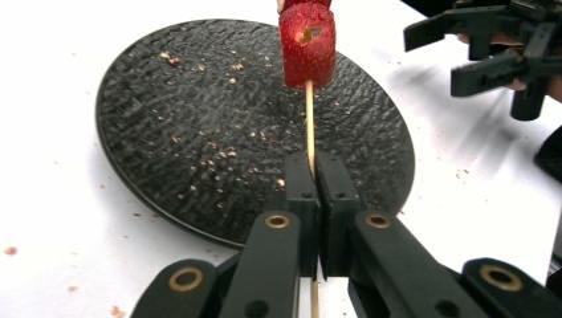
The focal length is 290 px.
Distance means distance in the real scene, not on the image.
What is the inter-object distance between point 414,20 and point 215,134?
0.396 metres

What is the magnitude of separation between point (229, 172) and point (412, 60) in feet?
0.954

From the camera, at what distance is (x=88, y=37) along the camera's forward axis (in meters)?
0.219

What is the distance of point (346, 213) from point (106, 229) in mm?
122

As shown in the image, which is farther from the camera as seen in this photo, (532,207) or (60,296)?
(532,207)

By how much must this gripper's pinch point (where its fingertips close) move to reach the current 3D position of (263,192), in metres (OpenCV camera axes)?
(-0.020, 0.012, 0.050)

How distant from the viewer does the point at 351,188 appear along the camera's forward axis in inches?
3.22

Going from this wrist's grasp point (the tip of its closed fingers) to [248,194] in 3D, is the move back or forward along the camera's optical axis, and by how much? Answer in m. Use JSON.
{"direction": "forward", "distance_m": 0.046}

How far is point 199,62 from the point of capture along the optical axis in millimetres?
215

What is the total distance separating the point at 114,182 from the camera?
0.156 metres

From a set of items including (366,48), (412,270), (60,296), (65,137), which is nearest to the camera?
(412,270)

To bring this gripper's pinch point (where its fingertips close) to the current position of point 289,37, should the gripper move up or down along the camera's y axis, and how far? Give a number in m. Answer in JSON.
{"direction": "up", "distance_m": 0.050}

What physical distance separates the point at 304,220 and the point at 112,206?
0.381 feet

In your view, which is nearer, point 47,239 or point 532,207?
point 47,239

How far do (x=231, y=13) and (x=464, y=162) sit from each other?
10.54 inches

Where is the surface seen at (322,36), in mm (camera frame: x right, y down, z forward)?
(14, -43, 100)

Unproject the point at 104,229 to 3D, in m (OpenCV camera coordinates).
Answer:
(-0.087, 0.035, 0.140)

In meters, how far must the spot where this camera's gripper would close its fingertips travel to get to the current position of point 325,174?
0.024

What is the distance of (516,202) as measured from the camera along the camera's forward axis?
0.774 ft

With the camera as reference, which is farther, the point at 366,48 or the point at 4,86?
the point at 366,48

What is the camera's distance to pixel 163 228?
0.148m

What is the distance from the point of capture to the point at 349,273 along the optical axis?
7.9 centimetres

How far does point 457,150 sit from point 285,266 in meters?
0.258

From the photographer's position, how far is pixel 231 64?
0.227m

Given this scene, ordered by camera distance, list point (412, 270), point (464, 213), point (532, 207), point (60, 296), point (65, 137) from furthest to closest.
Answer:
point (532, 207)
point (464, 213)
point (65, 137)
point (60, 296)
point (412, 270)

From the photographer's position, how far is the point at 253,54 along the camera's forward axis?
24.1cm

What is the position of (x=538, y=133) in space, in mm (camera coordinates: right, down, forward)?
(287, -29, 319)
